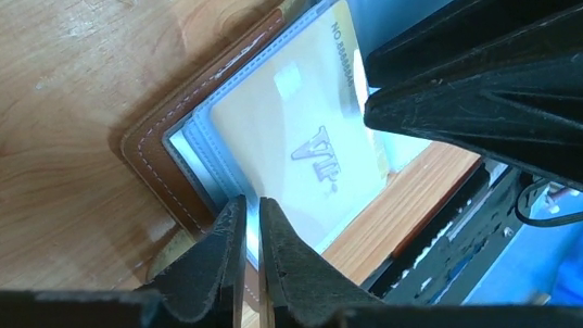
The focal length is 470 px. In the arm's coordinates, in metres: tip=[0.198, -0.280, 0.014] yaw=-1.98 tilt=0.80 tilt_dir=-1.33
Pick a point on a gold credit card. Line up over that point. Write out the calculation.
Gold credit card: at (306, 150)
Spot straight below the gripper: (234, 195)
Gap right in the image ≈ 0.024 m
Gap up in the image ≈ 0.013 m
Image right, in the arm's axes = (cos(yaw), sin(yaw)) = (cos(-1.98), sin(-1.98)) = (-0.398, -0.917)
Image up, in the arm's axes = (-sin(yaw), cos(yaw)) = (0.917, -0.398)
Move = gap right * image right + gap up * image up = 0.024 * (-0.398, -0.917) + 0.013 * (0.917, -0.398) = (0.002, -0.027) m
Goal = tip + move = (0.198, -0.280) + (0.002, -0.027) = (0.200, -0.307) m
Length of the move = sqrt(0.002^2 + (-0.027)^2) = 0.027 m
Lined up before moving (within 0.02 m)? 0.027 >= 0.02, so no
